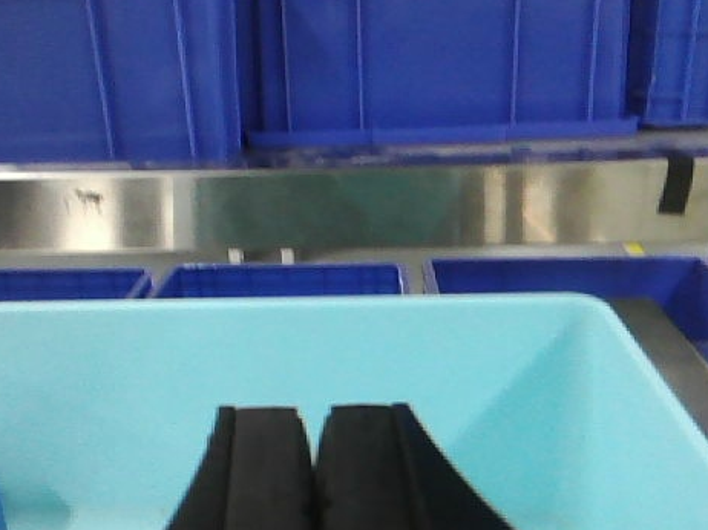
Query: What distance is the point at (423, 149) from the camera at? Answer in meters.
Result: 0.656 meters
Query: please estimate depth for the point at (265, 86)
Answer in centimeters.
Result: 69.7 centimeters
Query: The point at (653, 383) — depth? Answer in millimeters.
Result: 256 millimeters
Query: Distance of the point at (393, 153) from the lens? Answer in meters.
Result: 0.613 meters
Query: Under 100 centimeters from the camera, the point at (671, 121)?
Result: yes
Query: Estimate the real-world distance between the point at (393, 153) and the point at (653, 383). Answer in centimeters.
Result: 38.6 centimeters
